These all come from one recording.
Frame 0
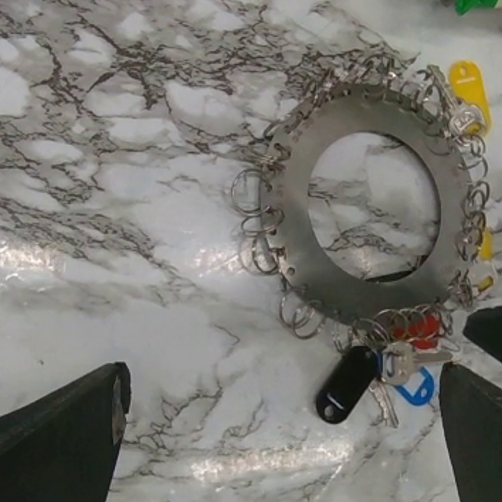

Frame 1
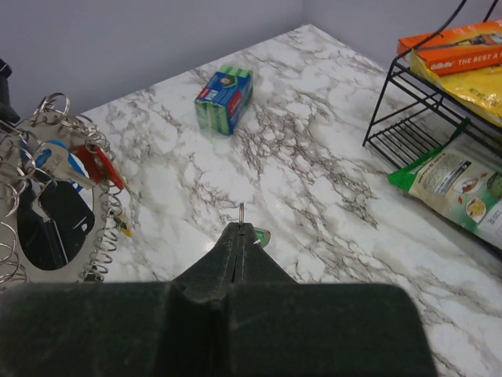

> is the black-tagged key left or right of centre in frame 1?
left
